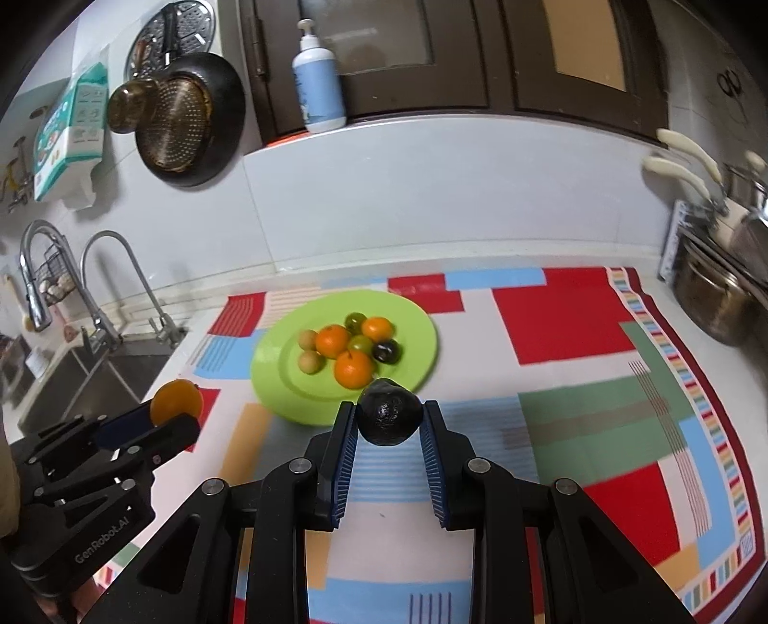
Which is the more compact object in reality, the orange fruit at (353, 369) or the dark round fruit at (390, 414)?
The dark round fruit
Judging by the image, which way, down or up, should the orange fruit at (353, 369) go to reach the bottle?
Up
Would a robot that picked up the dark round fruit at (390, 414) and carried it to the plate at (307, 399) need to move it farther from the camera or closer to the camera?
Farther
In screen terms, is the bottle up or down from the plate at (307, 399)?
Up
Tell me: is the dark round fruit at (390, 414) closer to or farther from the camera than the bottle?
Closer
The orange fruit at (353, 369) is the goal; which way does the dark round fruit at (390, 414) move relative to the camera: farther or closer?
Farther
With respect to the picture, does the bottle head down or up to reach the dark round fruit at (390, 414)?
Down
